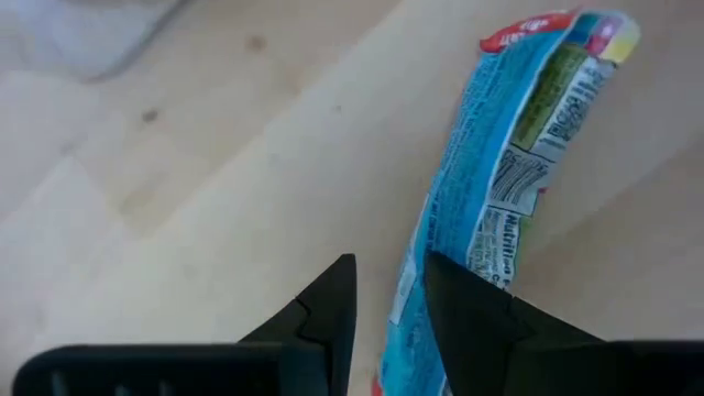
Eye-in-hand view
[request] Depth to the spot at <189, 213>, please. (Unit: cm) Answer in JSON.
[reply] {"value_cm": 13.2}
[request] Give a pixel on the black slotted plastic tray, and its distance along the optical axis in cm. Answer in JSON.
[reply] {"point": null, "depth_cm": null}
